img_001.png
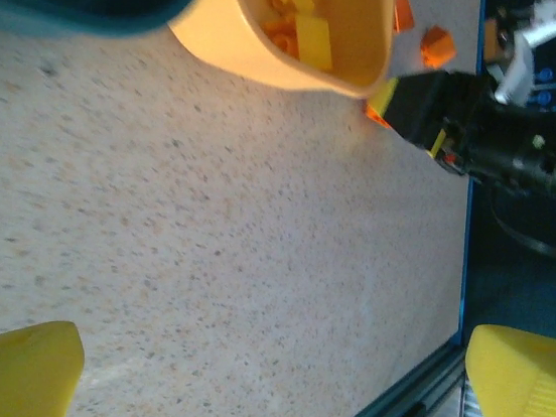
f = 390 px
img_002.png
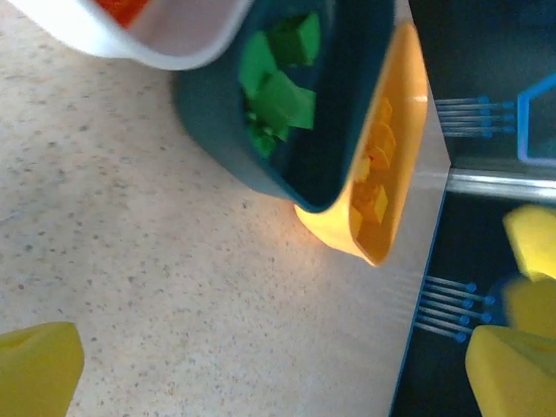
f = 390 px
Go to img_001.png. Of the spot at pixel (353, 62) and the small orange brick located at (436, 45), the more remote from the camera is the small orange brick located at (436, 45).
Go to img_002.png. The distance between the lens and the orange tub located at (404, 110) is 49.7 centimetres.
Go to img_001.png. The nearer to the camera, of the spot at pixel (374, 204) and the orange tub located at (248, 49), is the orange tub located at (248, 49).
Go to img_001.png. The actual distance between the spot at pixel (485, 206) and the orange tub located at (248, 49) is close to 64.4 centimetres.
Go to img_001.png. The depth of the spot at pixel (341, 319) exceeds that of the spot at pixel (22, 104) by 21.4 centimetres.
